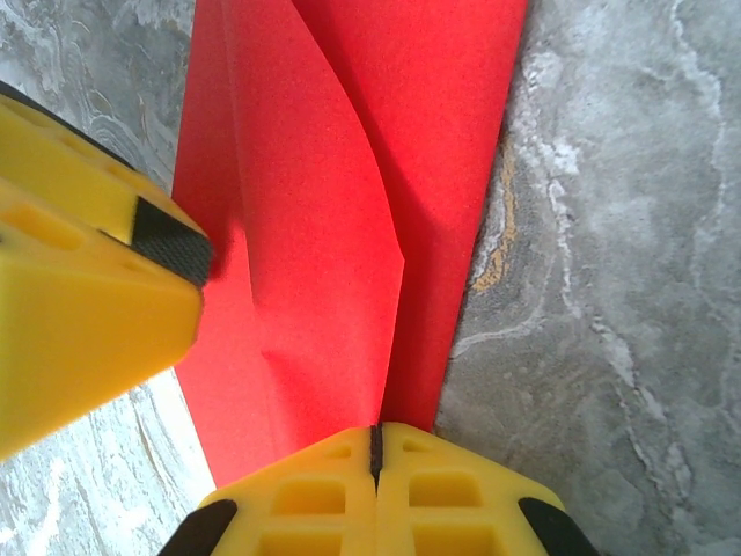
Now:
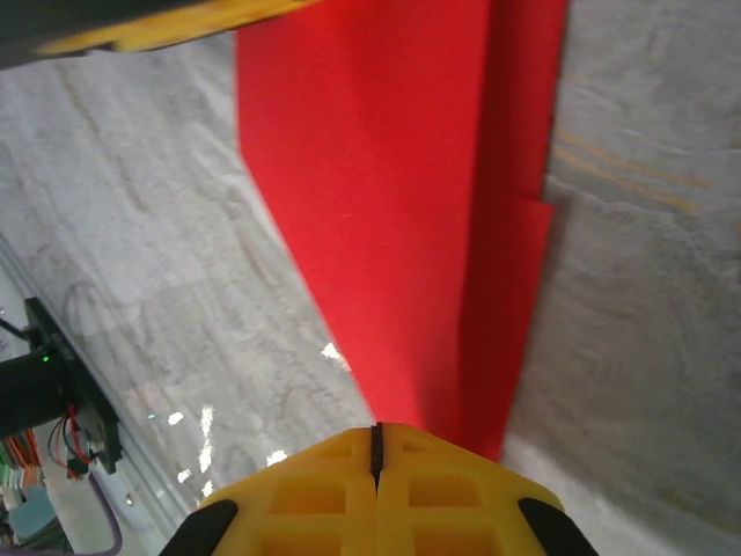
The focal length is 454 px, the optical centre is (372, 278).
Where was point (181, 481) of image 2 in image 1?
out of view
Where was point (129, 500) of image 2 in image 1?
out of view
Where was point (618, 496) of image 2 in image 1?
out of view
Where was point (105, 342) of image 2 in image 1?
out of view
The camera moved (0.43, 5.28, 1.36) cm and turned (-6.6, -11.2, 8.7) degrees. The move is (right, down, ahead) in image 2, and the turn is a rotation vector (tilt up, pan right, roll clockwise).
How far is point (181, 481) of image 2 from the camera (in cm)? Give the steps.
In image 1: out of view, so can't triangulate
Depth by eye ≈ 26.9 cm
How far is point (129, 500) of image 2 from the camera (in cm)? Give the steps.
In image 1: out of view, so can't triangulate
Depth by eye ≈ 37.0 cm
